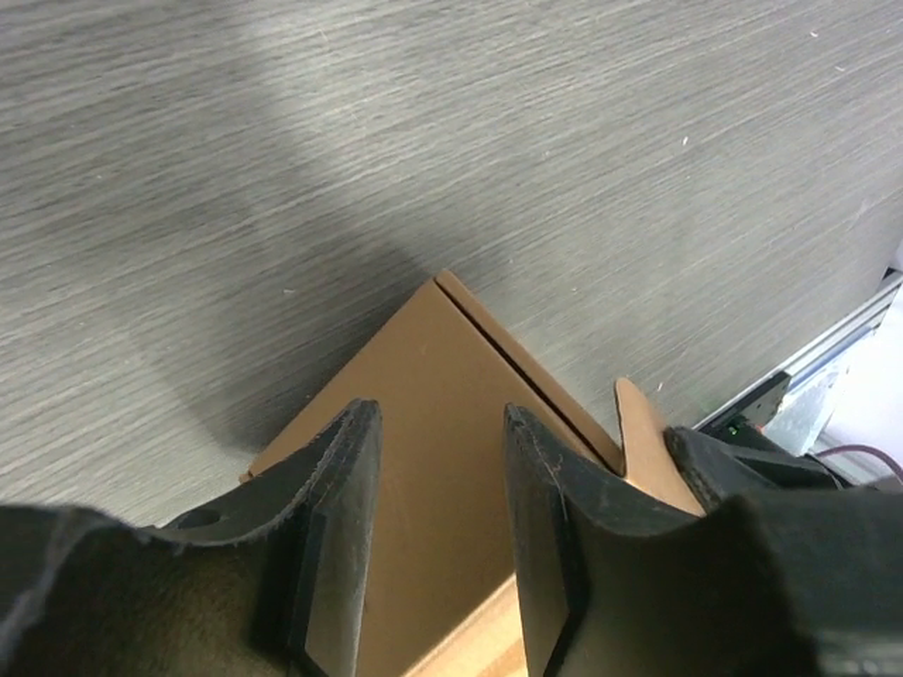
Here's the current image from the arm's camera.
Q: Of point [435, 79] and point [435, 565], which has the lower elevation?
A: point [435, 79]
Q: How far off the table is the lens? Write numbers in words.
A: seventeen centimetres
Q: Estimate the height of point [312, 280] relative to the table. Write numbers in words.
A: zero centimetres
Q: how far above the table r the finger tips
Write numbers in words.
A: eight centimetres
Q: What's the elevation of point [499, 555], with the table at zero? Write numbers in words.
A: eleven centimetres
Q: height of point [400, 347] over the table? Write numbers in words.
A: three centimetres
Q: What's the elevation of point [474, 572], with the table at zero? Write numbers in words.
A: eleven centimetres
